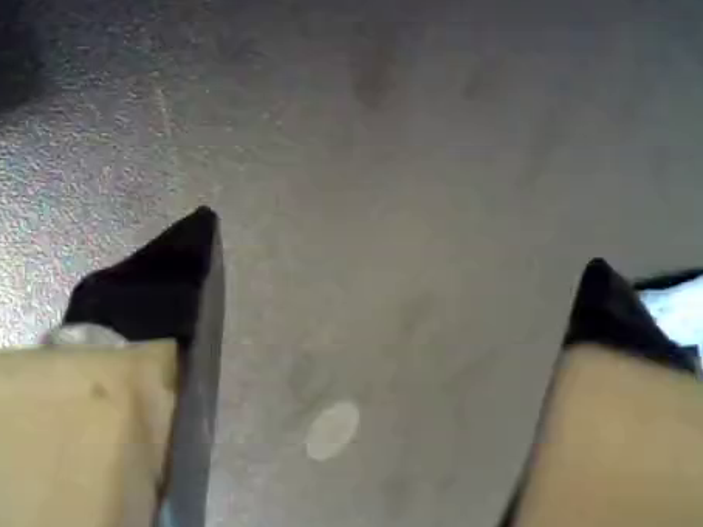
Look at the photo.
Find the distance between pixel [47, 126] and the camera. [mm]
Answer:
It's roughly 95 millimeters from the lens.
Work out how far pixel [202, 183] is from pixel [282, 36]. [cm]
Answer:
I get 2 centimeters.
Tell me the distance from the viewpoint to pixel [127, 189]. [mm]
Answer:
That's 103 millimeters.
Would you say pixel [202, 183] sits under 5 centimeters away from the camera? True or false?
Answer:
false
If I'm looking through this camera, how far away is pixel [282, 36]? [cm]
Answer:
Roughly 11 centimeters from the viewpoint.
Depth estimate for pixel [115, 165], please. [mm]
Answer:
Around 101 millimeters.
